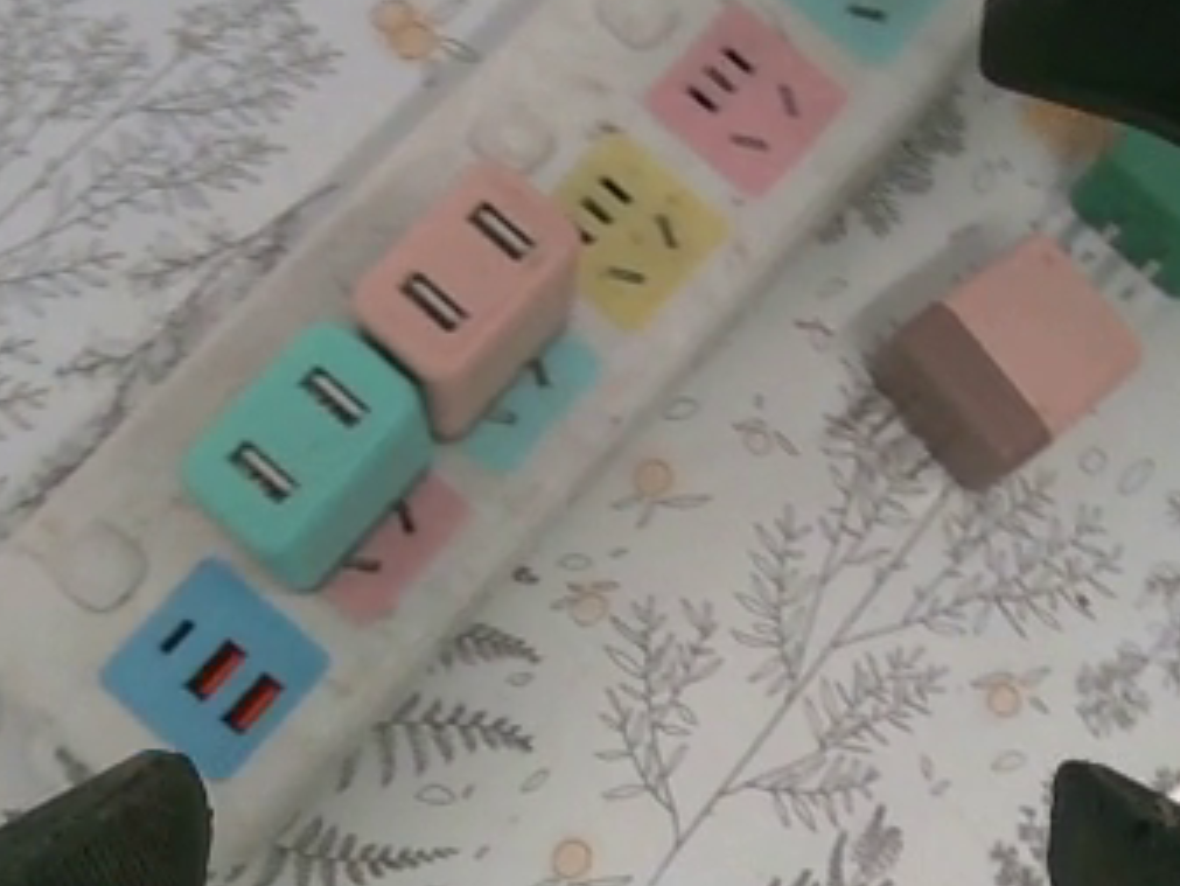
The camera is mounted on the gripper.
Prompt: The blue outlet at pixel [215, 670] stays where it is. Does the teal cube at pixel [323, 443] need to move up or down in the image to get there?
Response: down

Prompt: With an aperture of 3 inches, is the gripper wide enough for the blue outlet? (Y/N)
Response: Y.

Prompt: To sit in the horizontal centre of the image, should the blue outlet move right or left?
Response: right

